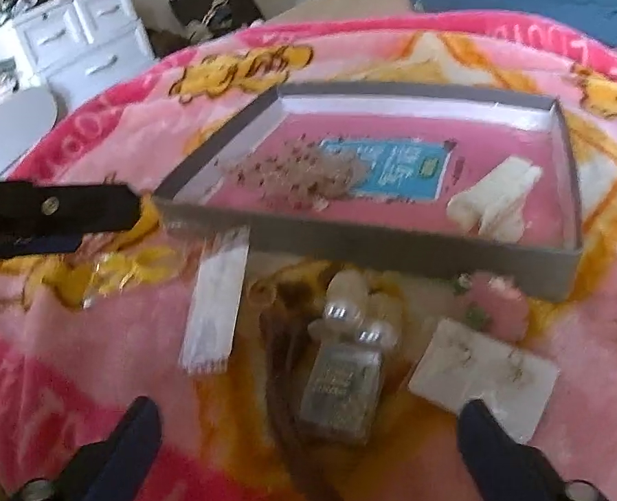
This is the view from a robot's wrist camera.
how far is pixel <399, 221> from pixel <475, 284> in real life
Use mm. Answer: 100 mm
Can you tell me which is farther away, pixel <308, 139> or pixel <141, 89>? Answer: Pixel <141, 89>
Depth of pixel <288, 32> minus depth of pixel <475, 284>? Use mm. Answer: 523 mm
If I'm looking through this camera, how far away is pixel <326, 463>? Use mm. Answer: 170 mm
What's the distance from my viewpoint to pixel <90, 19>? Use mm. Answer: 1212 mm
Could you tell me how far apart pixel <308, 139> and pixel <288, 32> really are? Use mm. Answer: 437 mm
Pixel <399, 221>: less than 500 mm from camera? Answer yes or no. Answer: Yes
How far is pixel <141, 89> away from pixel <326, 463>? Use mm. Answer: 604 mm
